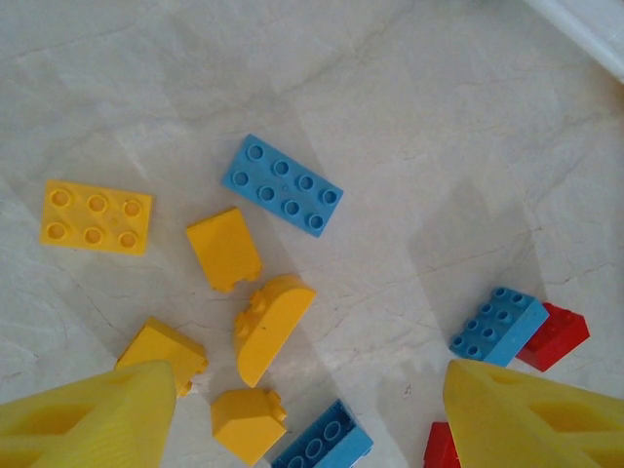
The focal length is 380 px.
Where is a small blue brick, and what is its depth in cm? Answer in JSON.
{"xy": [263, 175], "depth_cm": 20.7}
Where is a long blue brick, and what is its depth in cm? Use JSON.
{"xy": [334, 443], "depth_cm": 24.1}
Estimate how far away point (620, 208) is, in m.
0.312
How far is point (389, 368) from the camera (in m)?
0.270
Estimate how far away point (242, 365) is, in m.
0.207
